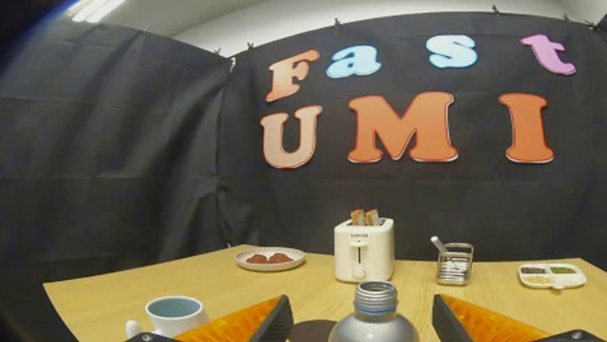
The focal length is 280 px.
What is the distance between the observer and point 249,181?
1.18 metres

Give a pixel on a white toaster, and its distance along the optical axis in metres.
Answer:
[364,249], 0.569 metres

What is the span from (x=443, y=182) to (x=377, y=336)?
766mm

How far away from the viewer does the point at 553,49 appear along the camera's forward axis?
0.62m

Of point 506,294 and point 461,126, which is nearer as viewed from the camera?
point 506,294

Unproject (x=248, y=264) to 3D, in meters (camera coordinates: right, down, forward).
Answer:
(-0.158, 0.284, 0.710)

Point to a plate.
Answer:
[269, 259]

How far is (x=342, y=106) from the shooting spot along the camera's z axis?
1018 mm

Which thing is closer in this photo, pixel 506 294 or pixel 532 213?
pixel 506 294

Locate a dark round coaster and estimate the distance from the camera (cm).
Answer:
(312, 333), 34.6 cm

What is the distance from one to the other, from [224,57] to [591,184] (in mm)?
1717

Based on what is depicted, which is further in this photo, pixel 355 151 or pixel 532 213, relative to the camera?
pixel 355 151

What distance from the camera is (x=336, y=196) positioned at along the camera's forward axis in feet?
3.28

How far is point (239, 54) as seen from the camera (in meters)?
1.28

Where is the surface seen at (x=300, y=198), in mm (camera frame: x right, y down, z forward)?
(-13, 120, 1079)

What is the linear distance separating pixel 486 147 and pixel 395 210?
1.290 feet

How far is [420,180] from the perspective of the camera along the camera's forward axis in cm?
84.9

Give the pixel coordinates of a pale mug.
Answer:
(173, 314)

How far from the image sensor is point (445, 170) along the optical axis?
0.81 meters

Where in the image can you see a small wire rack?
(454, 264)

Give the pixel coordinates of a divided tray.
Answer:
(552, 275)

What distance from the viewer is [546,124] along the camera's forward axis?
25.16 inches

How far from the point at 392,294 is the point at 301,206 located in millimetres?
906
